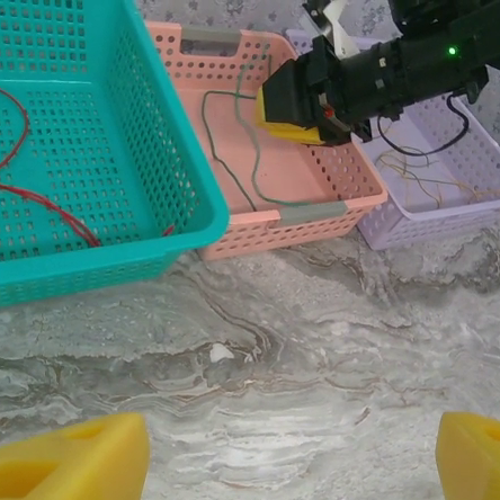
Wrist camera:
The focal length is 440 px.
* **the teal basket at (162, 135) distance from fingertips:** 38.2 cm.
